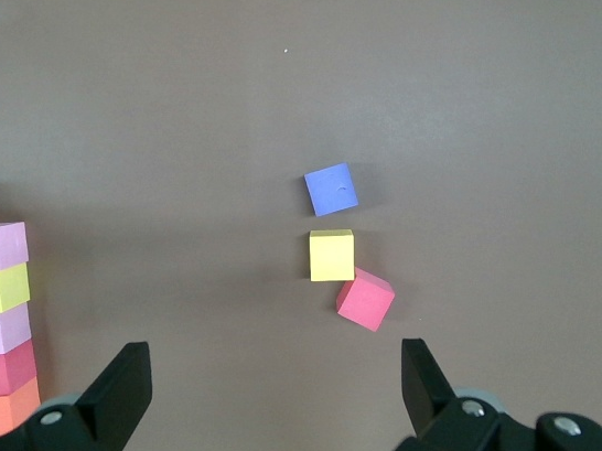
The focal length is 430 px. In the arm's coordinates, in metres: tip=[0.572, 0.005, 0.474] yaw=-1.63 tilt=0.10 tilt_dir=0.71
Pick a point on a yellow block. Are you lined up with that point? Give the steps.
Yellow block: pixel (332, 245)
Spot straight below the gripper: (316, 217)
Offset right in the image ≈ 0.024 m
Offset up in the image ≈ -0.033 m
Image right, in the arm's axes = (cos(yaw), sin(yaw)) = (cos(-1.63), sin(-1.63)) = (-0.059, -0.998)
Image up, in the arm's axes = (-sin(yaw), cos(yaw)) = (0.998, -0.059)
Move = offset right × image right + offset up × image up = 0.024 × (-0.059, -0.998) + (-0.033) × (0.998, -0.059) = (-0.034, -0.022) m
New position = tip + move = (0.572, 0.005) + (-0.034, -0.022) = (0.538, -0.017) m
Length of the move = √((-0.034)² + (-0.022)²) = 0.040 m
Lined up (within 0.02 m)? 0.040 ≥ 0.02, so no
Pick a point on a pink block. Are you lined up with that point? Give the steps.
Pink block: pixel (364, 300)
Spot straight below the gripper: (316, 217)
Offset right in the image ≈ 0.067 m
Offset up in the image ≈ -0.111 m
Image right, in the arm's axes = (cos(yaw), sin(yaw)) = (cos(-1.63), sin(-1.63)) = (-0.059, -0.998)
Image up, in the arm's axes = (-sin(yaw), cos(yaw)) = (0.998, -0.059)
Move = offset right × image right + offset up × image up = 0.067 × (-0.059, -0.998) + (-0.111) × (0.998, -0.059) = (-0.115, -0.060) m
New position = tip + move = (0.572, 0.005) + (-0.115, -0.060) = (0.457, -0.055) m
Length of the move = √((-0.115)² + (-0.060)²) = 0.130 m
Lined up (within 0.02 m)? 0.130 ≥ 0.02, so no
